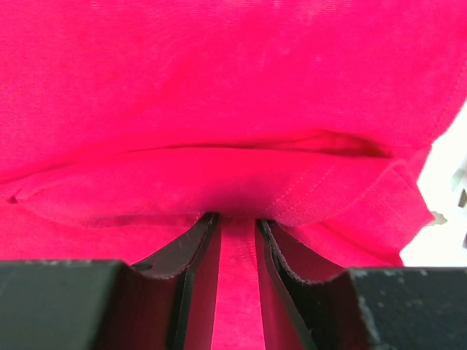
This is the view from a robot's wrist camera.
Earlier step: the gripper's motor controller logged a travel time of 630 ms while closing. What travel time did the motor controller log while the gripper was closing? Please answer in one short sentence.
The logged travel time was 630 ms.
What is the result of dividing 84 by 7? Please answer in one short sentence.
The result is 12.
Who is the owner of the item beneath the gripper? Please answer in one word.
Unknown.
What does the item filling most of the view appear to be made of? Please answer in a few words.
Soft fabric.
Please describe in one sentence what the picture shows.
Two dark gripper fingers are positioned over a bright pinkish-red piece of cloth with a fold running across it, and a pale surface is visible at the right edge.
